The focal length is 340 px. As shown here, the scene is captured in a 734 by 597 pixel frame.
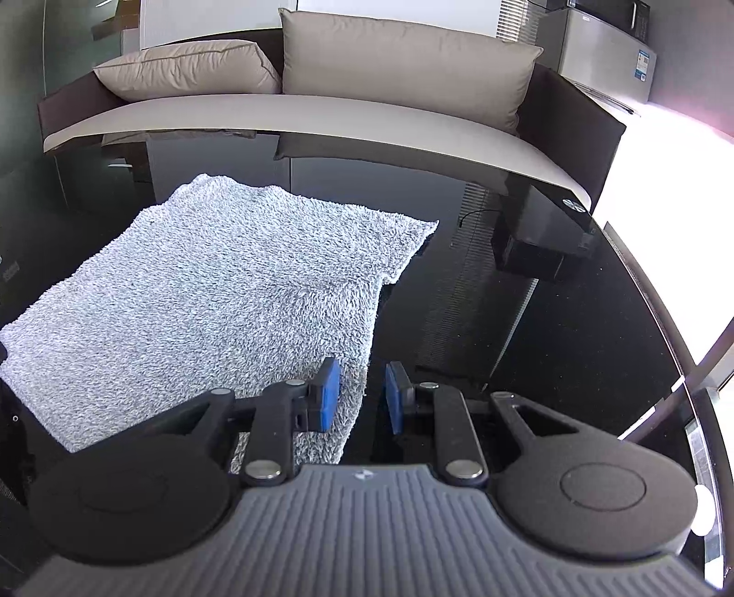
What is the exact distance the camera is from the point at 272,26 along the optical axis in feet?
4.00

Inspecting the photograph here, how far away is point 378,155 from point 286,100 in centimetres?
71.4

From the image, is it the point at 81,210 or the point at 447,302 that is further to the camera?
the point at 81,210

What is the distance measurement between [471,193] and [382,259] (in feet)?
0.67

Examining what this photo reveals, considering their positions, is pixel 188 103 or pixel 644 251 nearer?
pixel 188 103

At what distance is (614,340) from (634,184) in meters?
1.59

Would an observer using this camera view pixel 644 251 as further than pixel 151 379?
Yes

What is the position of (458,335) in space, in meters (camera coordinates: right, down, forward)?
(0.060, 0.028, 0.210)

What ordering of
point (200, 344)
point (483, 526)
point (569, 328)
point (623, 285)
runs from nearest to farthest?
point (483, 526), point (200, 344), point (569, 328), point (623, 285)

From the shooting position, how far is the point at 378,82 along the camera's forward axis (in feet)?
3.46

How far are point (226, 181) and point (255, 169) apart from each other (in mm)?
59

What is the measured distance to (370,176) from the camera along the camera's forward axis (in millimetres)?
396

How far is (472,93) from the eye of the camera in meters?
1.01

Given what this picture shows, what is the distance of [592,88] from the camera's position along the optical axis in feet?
3.29

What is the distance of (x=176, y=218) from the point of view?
0.28m

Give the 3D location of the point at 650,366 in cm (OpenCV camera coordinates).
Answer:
(23.0, 6.1, 19.7)

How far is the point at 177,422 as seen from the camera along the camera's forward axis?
2.86 inches

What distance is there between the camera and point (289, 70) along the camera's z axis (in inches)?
44.10

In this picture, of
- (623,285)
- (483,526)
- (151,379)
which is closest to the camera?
(483,526)

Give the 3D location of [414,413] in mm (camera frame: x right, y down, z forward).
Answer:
(14, 35, 94)

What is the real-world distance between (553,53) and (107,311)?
169.3 centimetres

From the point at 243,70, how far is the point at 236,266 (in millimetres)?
1192

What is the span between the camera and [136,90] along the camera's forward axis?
110.5cm
